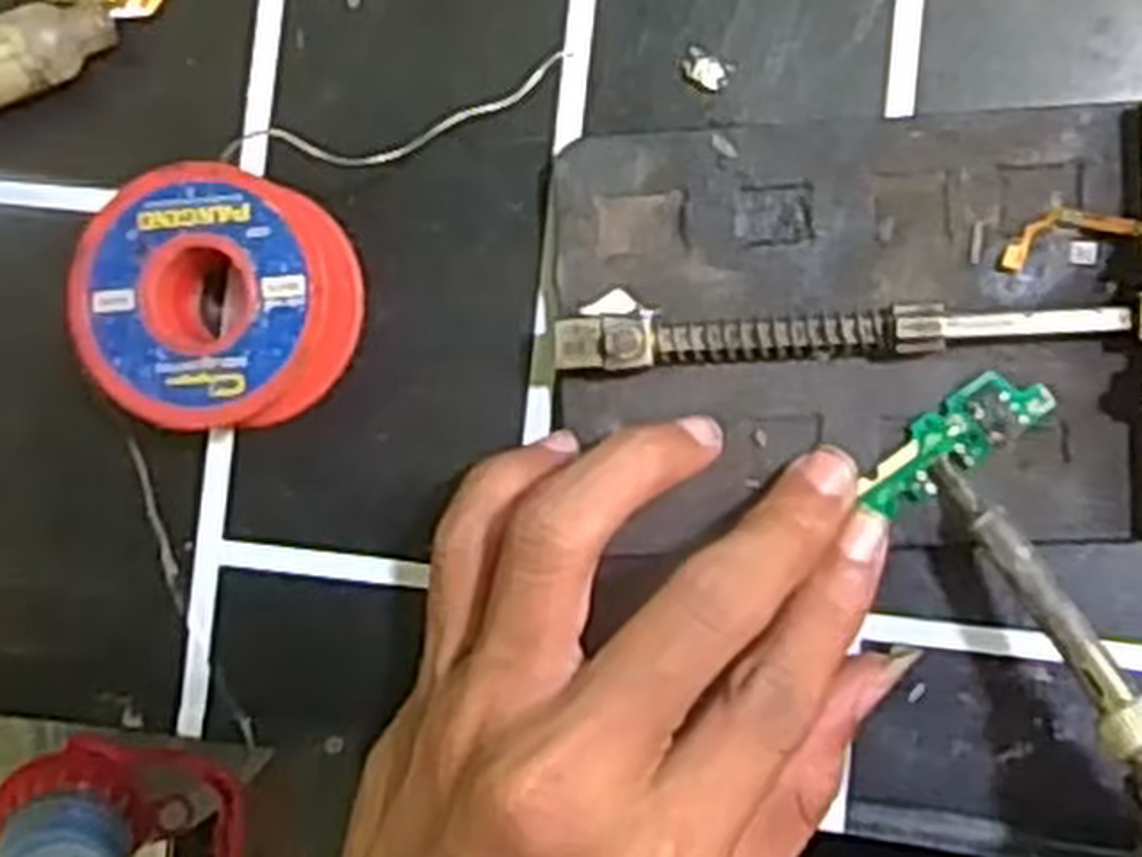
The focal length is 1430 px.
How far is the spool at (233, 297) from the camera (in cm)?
30.6
